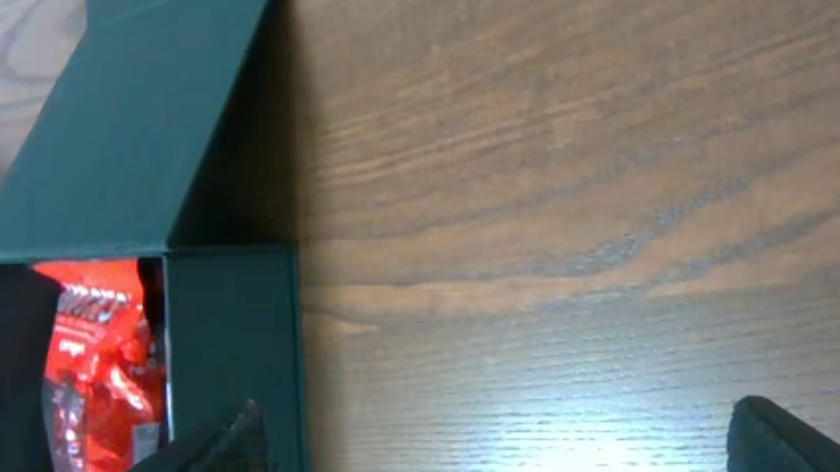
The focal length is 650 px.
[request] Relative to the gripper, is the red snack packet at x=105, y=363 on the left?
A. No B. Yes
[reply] B. Yes
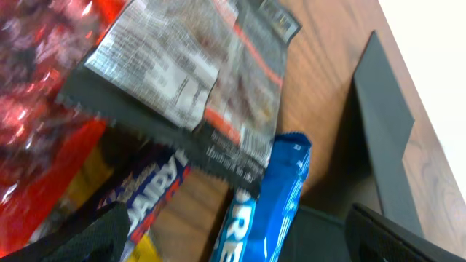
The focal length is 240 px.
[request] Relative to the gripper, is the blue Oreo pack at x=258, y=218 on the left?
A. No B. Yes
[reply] A. No
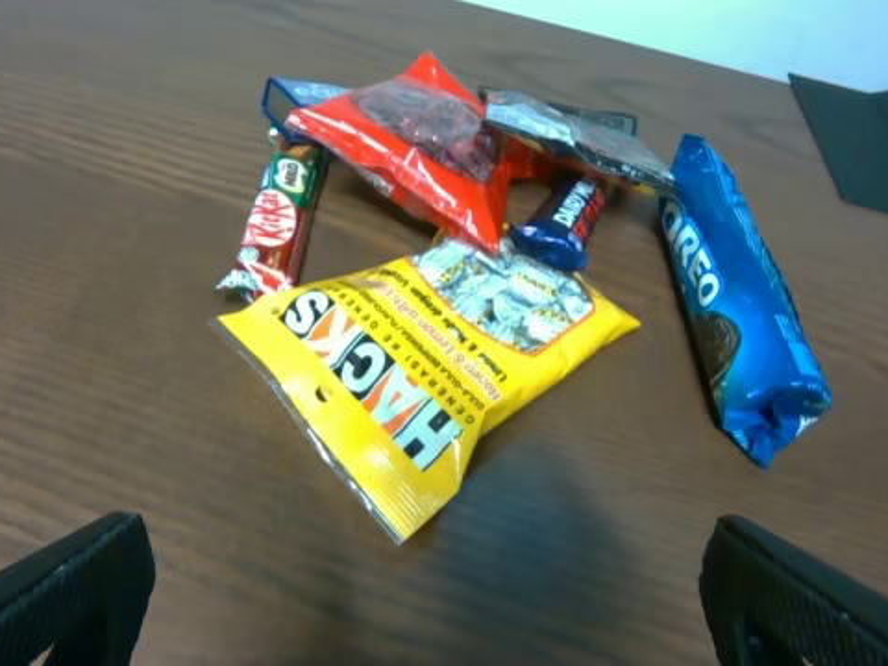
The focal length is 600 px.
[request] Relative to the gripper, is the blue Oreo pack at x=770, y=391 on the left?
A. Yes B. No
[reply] B. No
